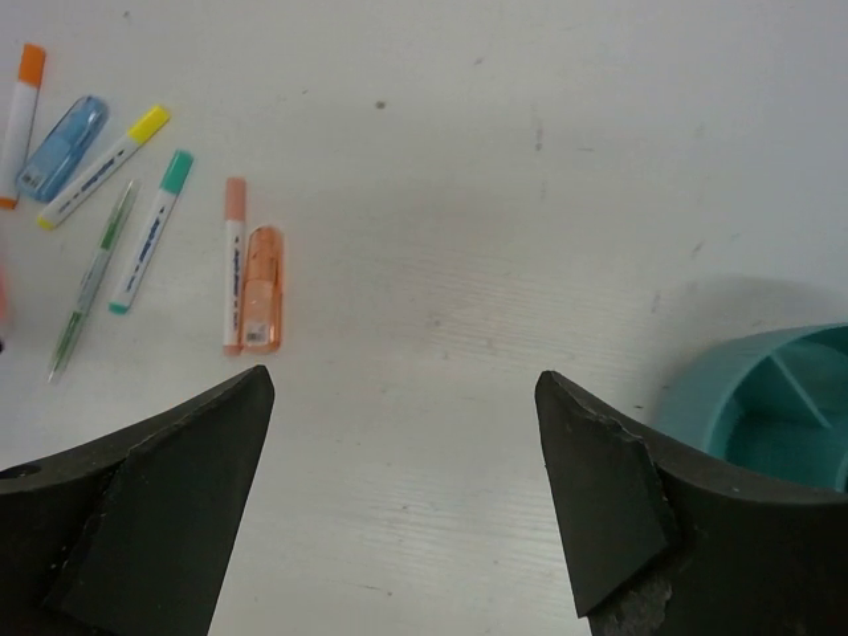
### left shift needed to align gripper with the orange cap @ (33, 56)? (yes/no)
yes

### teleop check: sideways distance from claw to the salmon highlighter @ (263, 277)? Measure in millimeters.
left by 103 millimeters

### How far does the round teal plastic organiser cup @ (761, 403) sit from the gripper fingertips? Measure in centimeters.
23.8 centimeters

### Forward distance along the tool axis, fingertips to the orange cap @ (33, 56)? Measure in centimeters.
31.2 centimeters

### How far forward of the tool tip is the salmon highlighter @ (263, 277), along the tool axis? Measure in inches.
6.4 inches

